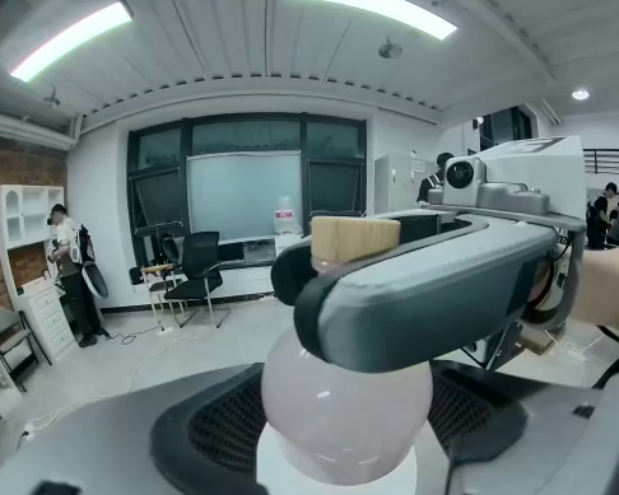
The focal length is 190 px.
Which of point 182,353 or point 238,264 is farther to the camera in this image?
point 238,264

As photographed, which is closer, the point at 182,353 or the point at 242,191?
the point at 182,353

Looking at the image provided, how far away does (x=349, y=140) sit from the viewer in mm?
2688

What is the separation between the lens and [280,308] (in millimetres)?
2234

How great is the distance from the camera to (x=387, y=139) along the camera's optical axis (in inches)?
95.81

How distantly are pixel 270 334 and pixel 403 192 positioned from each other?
2.161 meters

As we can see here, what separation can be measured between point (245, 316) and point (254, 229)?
3.908 feet

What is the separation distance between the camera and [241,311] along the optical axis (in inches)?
86.89

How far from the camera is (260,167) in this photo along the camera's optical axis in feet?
8.540

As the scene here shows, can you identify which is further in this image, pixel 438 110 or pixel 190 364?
pixel 438 110

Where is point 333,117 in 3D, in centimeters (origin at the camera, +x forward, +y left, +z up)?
(258.4, -27.9, 192.5)

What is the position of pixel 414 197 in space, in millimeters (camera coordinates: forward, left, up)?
(2156, -1289, 656)

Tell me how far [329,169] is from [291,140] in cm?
67.9

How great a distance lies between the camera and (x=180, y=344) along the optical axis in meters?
1.570

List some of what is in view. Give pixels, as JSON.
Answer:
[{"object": "bottle", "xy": [345, 411]}]

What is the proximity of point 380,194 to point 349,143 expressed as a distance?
101.4 cm

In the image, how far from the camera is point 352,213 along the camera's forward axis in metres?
2.847

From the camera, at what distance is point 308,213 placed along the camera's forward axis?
2.767 metres
